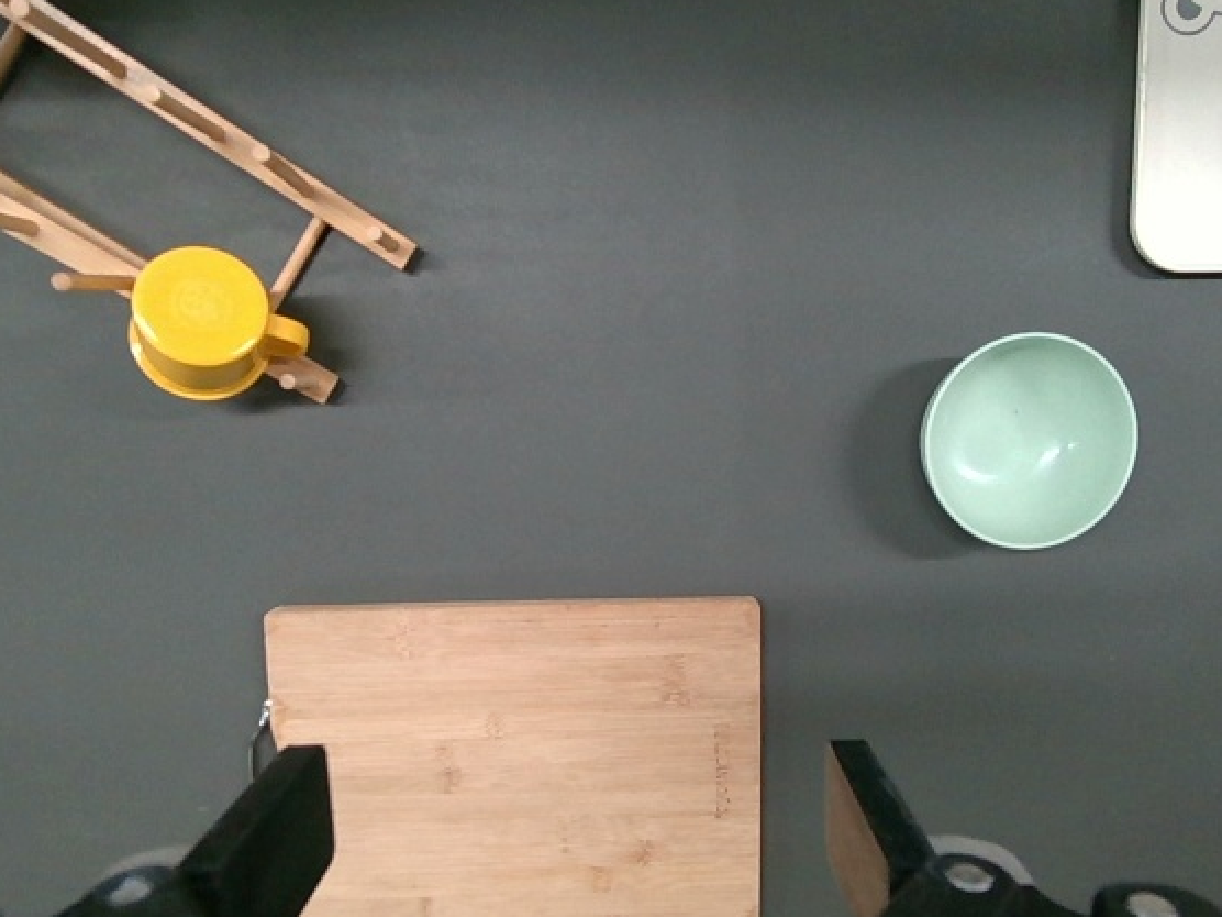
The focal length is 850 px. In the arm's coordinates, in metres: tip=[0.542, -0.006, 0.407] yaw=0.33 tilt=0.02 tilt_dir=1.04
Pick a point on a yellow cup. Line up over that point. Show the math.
Yellow cup: pixel (205, 333)
Where the gripper would land: (610, 522)
Offset right in the picture ≈ -0.214 m
Offset up in the picture ≈ 0.123 m
Picture right, in the arm's axes = (cos(yaw), sin(yaw)) = (cos(0.33), sin(0.33)) = (0.946, 0.324)
Picture up, in the arm's axes = (-sin(yaw), cos(yaw)) = (-0.324, 0.946)
Move = offset right × picture right + offset up × picture up = -0.214 × (0.946, 0.324) + 0.123 × (-0.324, 0.946) = (-0.242, 0.047) m
Target = tip + move = (0.542, -0.006) + (-0.242, 0.047) = (0.300, 0.041) m
Length of the move = √((-0.242)² + 0.047²) = 0.247 m
Lined up to begin with (within 0.02 m)? 0.247 ≥ 0.02, so no
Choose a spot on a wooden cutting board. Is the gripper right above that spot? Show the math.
Wooden cutting board: pixel (548, 761)
Where the gripper would land: (610, 522)
Offset right in the picture ≈ -0.047 m
Offset up in the picture ≈ -0.162 m
Picture right, in the arm's axes = (cos(yaw), sin(yaw)) = (cos(0.33), sin(0.33)) = (0.946, 0.324)
Picture up, in the arm's axes = (-sin(yaw), cos(yaw)) = (-0.324, 0.946)
Move = offset right × picture right + offset up × picture up = -0.047 × (0.946, 0.324) + (-0.162) × (-0.324, 0.946) = (0.008, -0.168) m
Target = tip + move = (0.542, -0.006) + (0.008, -0.168) = (0.550, -0.174) m
Length of the move = √(0.008² + (-0.168)²) = 0.168 m
Lined up (within 0.02 m)? 0.168 ≥ 0.02, so no
